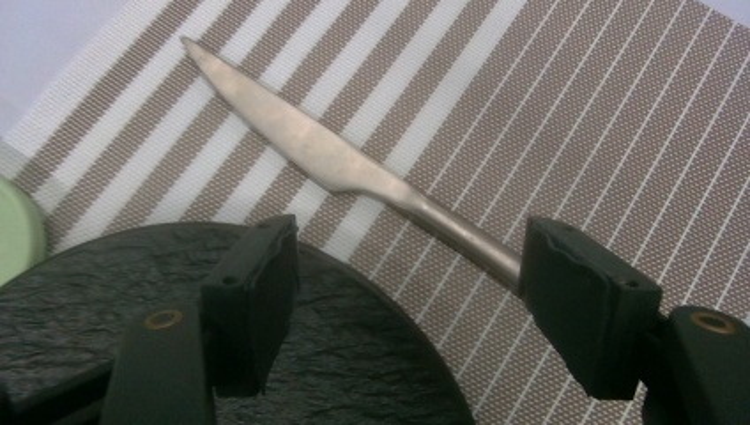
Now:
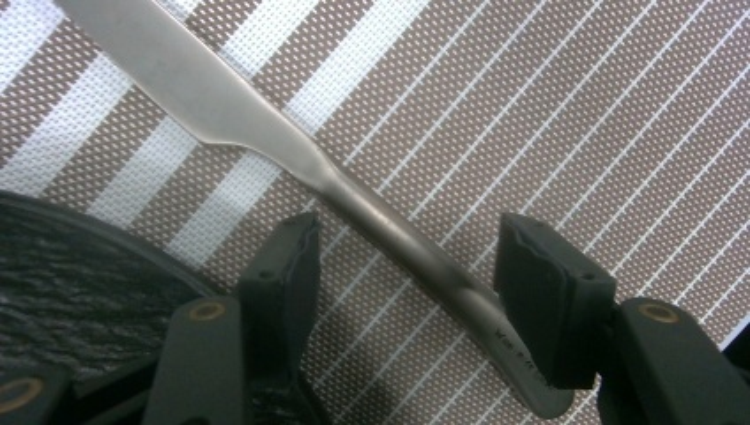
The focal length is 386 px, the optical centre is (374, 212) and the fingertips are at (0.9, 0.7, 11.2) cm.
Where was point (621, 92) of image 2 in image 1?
[625, 151]
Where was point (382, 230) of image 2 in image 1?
[458, 237]
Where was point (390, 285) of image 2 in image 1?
[470, 279]
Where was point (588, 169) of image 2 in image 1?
[614, 203]
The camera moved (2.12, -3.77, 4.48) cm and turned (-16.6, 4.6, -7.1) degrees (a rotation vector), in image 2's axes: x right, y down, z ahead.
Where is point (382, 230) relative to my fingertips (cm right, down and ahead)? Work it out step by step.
Same point in image 1: (458, 237)
Lens distortion: small
Corrected for the turn = (458, 237) rotated by (16.6, -4.6, 7.1) degrees = (431, 133)
Parallax in y = 133 − 230 = -97 px
Pixels from centre = 133 − 212 = -79 px
Depth = (focal length × move down − pixels from centre × move ahead) ÷ parallax = (386 × (-3.77) − (-79) × 4.48) ÷ (-97) = (-1455.22 − (-353.92)) ÷ (-97) = -1101.3 ÷ (-97) = 11.4 cm
Right of the camera = (x − centre x) × depth ÷ focal length = (382 − 374) × 11.4 ÷ 386 = 0.2 cm
Down from the camera = (y − centre y) × depth ÷ focal length = (230 − 212) × 11.4 ÷ 386 = 0.5 cm
From the fingertips = (right, down, depth) − fingertips = (0.2, 0.5, 11.4) − (0.9, 0.7, 11.2) = (-0.7, -0.2, 0.2) cm
Would the fingertips close on that exact spot? yes
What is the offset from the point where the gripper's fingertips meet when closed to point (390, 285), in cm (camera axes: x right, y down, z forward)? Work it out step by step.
Same point in image 1: (470, 279)
Lens distortion: small
Corrected for the turn = (470, 279) rotated by (16.6, -4.6, 7.1) degrees = (435, 176)
Parallax in y = 176 − 285 = -109 px
Pixels from centre = 176 − 212 = -36 px
Depth = (focal length × move down − pixels from centre × move ahead) ÷ parallax = (386 × (-3.77) − (-36) × 4.48) ÷ (-109) = (-1455.22 − (-161.28)) ÷ (-109) = -1293.94 ÷ (-109) = 11.9 cm
Right of the camera = (x − centre x) × depth ÷ focal length = (390 − 374) × 11.9 ÷ 386 = 0.5 cm
Down from the camera = (y − centre y) × depth ÷ focal length = (285 − 212) × 11.9 ÷ 386 = 2.3 cm
From the fingertips = (right, down, depth) − fingertips = (0.5, 2.3, 11.9) − (0.9, 0.7, 11.2) = (-0.4, 1.6, 0.7) cm
Would the fingertips close on that exact spot? maybe
